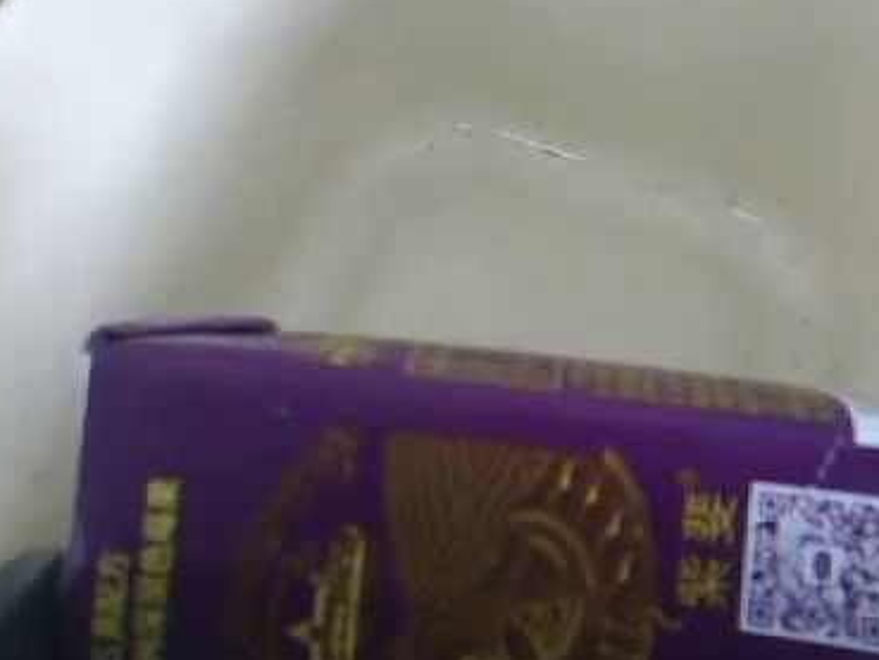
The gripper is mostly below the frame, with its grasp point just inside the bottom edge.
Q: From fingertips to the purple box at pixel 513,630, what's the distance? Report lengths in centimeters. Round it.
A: 3 centimetres.
